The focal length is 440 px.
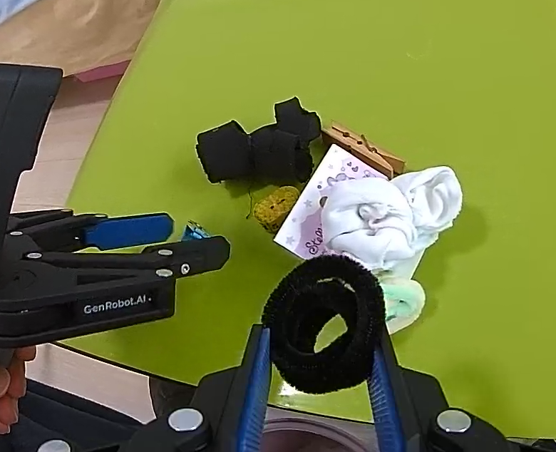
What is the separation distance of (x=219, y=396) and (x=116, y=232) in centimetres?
18.4

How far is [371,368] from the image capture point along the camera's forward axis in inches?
4.44

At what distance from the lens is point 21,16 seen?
2.556 feet

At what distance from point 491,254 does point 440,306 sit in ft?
0.135

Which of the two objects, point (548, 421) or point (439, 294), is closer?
point (548, 421)

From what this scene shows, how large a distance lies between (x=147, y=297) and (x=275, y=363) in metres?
0.071

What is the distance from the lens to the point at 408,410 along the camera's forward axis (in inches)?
3.19

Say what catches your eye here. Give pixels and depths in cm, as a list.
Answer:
- glossy lime-green table [457,4]: 30.7 cm

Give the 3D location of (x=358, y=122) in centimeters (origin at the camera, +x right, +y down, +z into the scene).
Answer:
(5.4, -6.9, 28.5)

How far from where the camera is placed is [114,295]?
160mm

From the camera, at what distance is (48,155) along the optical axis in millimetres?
1091

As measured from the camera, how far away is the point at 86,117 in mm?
1089

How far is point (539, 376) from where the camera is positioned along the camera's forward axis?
0.182m

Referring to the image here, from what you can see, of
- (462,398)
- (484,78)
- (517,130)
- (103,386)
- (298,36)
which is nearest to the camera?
(462,398)

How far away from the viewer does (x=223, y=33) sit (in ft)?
1.260

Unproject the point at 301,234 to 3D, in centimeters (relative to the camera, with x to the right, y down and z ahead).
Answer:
(1.2, 0.4, 22.4)

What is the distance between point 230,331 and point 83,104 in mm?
1097

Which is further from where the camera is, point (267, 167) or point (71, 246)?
point (267, 167)
